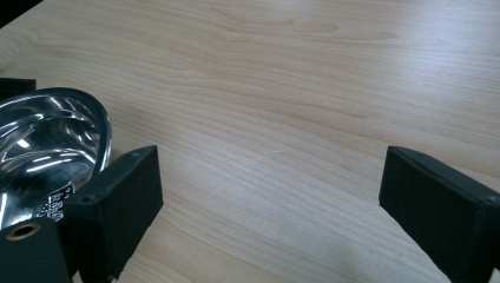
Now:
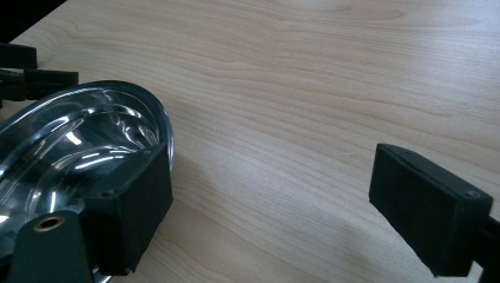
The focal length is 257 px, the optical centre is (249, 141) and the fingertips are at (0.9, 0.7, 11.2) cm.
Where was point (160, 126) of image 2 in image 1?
[102, 131]
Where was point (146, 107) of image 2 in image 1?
[91, 113]
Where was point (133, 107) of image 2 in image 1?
[82, 113]
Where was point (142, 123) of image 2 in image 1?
[88, 127]
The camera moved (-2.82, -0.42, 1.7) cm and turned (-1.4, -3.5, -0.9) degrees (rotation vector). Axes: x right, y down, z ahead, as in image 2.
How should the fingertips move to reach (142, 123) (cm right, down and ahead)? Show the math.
In image 1: (88, 127)
Lens distortion: small
Corrected for the turn = (88, 127) rotated by (1.4, 3.5, 0.9) degrees = (109, 119)
Disparity in x = 109 − 142 = -33 px
Pixels from centre = 109 − 249 = -140 px
Depth = (focal length × move right − pixels from centre × move ahead) ÷ disparity = (257 × (-2.82) − (-140) × 1.7) ÷ (-33) = (-724.74 − (-238)) ÷ (-33) = -486.74 ÷ (-33) = 14.7 cm
Right of the camera = (x − centre x) × depth ÷ focal length = (142 − 249) × 14.7 ÷ 257 = -6.1 cm
Down from the camera = (y − centre y) × depth ÷ focal length = (123 − 141) × 14.7 ÷ 257 = -1.0 cm
From the fingertips = (right, down, depth) − fingertips = (-6.1, -1.0, 14.7) − (0.9, 0.7, 11.2) = (-7.0, -1.7, 3.5) cm
Between the fingers? no
